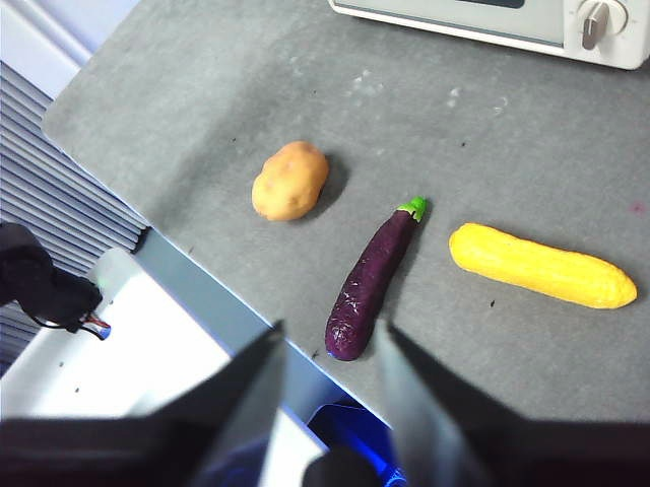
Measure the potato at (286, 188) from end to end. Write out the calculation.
Actual size ~ 9.1 cm
Edges: (269, 220), (312, 145)
Size in the image = sqrt((312 - 269)**2 + (220 - 145)**2) = 86 px
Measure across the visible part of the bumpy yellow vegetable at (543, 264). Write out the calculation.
Actual size ~ 3.3 cm
Edges: (536, 290), (548, 247)
Size in the image = sqrt((548 - 536)**2 + (290 - 247)**2) = 45 px
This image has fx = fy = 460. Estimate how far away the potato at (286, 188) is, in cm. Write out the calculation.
Depth = focal length * actual size / size in the image = 460 * 9.1 / 86 = 48.7 cm
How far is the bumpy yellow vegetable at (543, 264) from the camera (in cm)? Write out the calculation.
Depth = focal length * actual size / size in the image = 460 * 3.3 / 45 = 33.7 cm
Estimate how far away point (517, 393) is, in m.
0.338
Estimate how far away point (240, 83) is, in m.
0.643
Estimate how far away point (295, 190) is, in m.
0.463
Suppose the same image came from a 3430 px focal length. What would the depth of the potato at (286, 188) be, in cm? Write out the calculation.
Depth = focal length * actual size / size in the image = 3430 * 9.1 / 86 = 362.9 cm
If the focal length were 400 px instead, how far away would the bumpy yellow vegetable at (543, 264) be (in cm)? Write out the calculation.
Depth = focal length * actual size / size in the image = 400 * 3.3 / 45 = 29.3 cm
